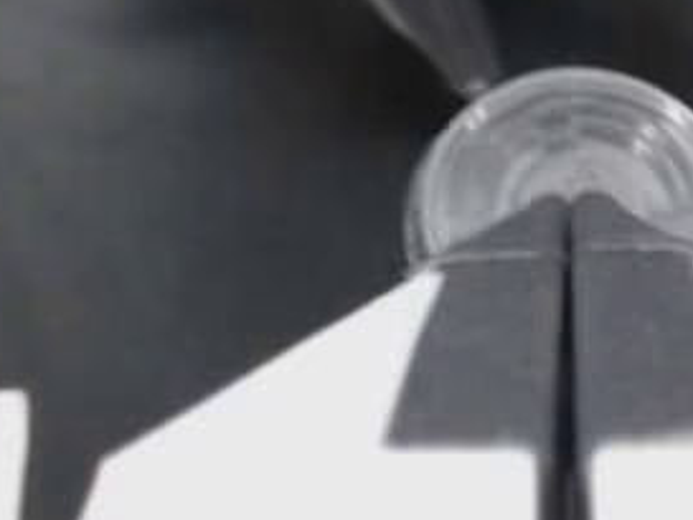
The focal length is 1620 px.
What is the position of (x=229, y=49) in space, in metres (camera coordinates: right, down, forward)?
(-0.018, -0.034, 0.261)

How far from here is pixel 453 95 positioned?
0.834 feet

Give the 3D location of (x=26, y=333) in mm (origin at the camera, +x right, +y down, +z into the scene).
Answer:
(-45, 10, 243)

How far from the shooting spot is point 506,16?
0.260 metres

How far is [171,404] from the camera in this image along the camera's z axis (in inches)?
9.30

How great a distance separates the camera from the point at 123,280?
0.804ft

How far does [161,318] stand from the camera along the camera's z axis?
0.242m

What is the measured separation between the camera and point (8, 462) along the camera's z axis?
0.234m

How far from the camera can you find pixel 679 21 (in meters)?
0.258

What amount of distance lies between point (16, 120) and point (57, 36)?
0.052 ft

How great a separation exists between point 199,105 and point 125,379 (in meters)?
0.046

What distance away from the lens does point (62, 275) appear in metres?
0.246

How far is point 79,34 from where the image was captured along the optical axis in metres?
0.264

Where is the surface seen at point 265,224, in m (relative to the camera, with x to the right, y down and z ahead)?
(-0.012, -0.005, 0.247)
